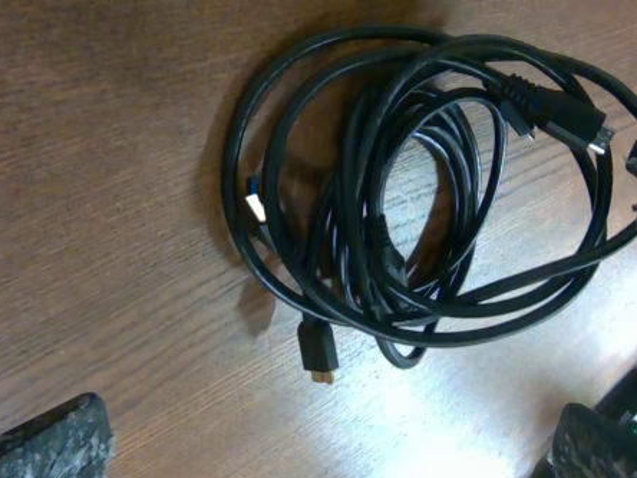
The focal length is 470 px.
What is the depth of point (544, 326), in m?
0.358
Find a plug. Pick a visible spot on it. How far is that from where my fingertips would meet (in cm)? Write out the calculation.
Where the fingertips would meet: at (336, 424), depth ≈ 9.5 cm
Plug: at (316, 332), depth ≈ 20.0 cm
Forward = object depth - fingertip depth = 20.0 - 9.5 = 10.5 cm
Right of the fingertips ≈ -1.0 cm
Down from the fingertips ≈ -0.2 cm
Distance = √(forward² + right² + down²) = √(10.5² + (-1.0)² + (-0.2)²) = 10.5 cm
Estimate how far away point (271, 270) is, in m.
0.192
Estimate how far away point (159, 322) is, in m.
0.171
